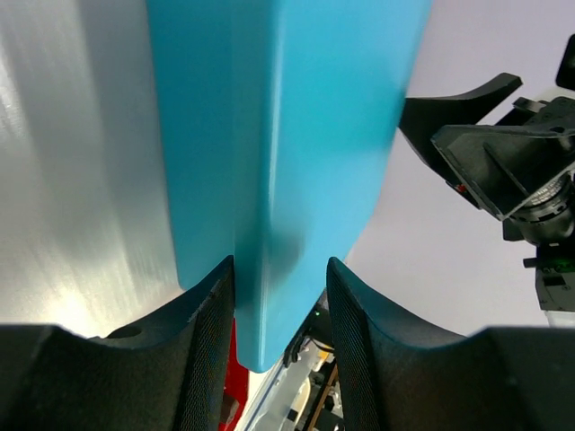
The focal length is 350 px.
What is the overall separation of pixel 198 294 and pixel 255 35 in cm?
6.9

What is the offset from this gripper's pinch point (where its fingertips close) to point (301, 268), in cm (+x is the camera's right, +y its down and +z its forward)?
(0.9, 0.6, 1.8)

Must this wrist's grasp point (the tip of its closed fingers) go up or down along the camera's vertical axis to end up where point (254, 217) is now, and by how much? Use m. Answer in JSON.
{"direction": "up", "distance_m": 0.018}

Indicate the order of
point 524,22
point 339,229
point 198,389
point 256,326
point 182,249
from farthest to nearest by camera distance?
point 524,22, point 339,229, point 182,249, point 256,326, point 198,389

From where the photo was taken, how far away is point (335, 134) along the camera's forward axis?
0.148 metres

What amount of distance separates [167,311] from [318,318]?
63.7 centimetres

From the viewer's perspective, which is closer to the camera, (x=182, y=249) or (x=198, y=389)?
(x=198, y=389)

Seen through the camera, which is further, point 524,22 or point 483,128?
point 524,22

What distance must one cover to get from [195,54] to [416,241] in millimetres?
833

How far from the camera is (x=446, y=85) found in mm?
651

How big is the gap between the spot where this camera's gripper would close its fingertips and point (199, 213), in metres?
0.041

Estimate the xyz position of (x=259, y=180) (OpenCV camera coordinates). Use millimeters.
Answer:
(-9, -11, 107)

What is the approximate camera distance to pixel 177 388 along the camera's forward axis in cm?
6.1

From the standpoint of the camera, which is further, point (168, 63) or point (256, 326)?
point (256, 326)

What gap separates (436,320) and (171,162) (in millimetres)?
988

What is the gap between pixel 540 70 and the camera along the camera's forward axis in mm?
578

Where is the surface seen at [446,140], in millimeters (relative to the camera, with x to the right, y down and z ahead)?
(102, -50, 227)

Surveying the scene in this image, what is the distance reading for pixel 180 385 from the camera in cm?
6.2

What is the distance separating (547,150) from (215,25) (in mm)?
239

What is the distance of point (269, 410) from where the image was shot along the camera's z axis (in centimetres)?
69.2

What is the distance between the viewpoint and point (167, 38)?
4.63 inches

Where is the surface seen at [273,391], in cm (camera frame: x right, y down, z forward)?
(-2.7, 31.8, 64.2)

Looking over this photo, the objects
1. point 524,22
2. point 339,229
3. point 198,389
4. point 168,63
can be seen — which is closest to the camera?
point 198,389

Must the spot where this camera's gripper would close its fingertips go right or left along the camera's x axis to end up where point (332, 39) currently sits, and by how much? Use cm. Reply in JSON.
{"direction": "right", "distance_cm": 1.8}

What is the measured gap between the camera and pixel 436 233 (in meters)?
0.827

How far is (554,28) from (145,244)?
68.4 centimetres

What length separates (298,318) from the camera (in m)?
0.193
